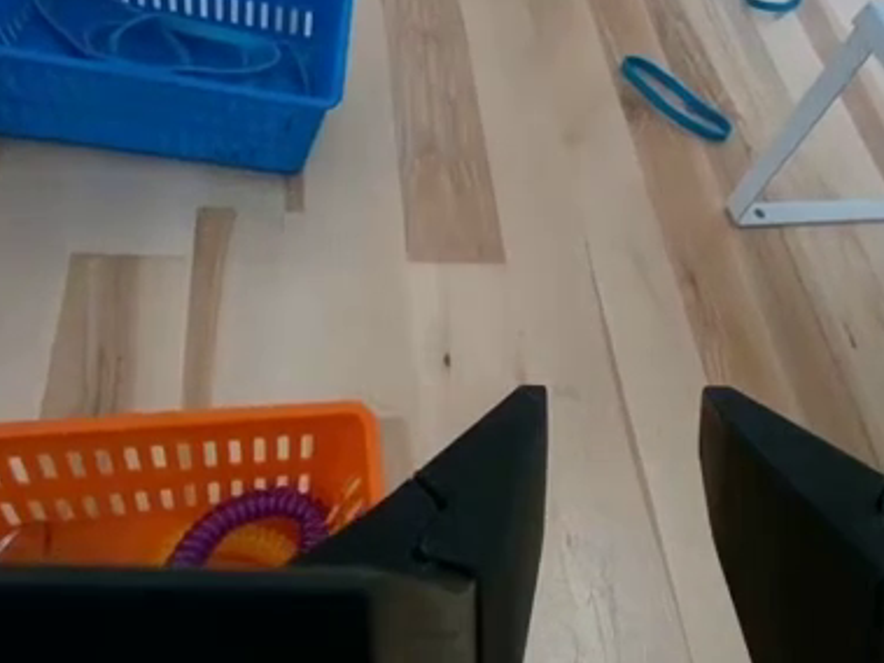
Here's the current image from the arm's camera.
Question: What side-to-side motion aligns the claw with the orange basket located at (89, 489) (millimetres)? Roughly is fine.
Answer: left 149

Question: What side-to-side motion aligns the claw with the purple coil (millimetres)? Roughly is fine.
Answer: left 99

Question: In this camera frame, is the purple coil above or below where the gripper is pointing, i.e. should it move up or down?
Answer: down

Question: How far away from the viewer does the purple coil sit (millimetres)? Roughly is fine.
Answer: 244

